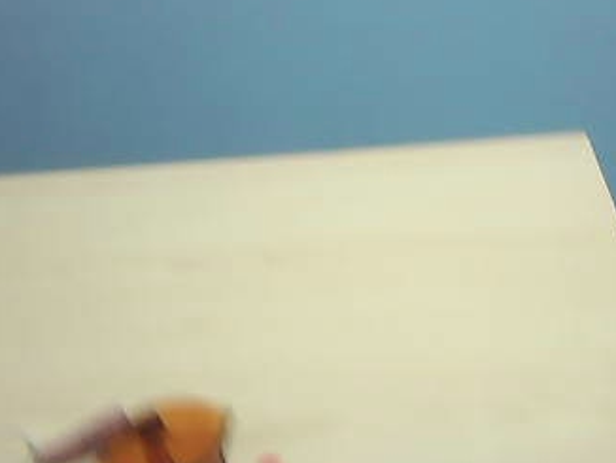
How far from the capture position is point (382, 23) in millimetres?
1861

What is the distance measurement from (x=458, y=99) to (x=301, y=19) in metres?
0.39

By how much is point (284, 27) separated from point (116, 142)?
50.2 centimetres

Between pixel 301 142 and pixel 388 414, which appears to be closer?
pixel 388 414

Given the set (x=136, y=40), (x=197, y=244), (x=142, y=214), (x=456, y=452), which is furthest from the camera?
(x=136, y=40)

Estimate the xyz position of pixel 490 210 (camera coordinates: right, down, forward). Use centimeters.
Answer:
(14.9, -1.7, 69.4)

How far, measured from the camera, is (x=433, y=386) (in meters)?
0.51

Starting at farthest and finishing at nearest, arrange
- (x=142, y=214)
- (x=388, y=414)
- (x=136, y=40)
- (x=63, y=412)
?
(x=136, y=40) → (x=142, y=214) → (x=63, y=412) → (x=388, y=414)

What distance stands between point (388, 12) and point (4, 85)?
2.924 feet

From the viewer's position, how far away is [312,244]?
0.69 m

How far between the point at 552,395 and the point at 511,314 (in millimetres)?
85

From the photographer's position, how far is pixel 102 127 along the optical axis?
2.07 m

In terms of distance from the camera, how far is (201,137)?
204.8 cm

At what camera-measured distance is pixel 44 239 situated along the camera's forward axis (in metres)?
0.76

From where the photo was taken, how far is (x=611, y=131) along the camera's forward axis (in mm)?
1948

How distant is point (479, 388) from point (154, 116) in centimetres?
163.4

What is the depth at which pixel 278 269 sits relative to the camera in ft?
2.17

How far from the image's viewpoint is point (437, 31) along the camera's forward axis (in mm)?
1857

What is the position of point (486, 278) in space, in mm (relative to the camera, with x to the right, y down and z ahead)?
(128, 34, 605)

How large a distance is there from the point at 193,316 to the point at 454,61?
1.40m

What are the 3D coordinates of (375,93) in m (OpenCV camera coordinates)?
(0.152, -0.313, 1.946)

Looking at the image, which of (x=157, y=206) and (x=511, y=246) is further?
(x=157, y=206)

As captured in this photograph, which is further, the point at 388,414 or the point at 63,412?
the point at 63,412
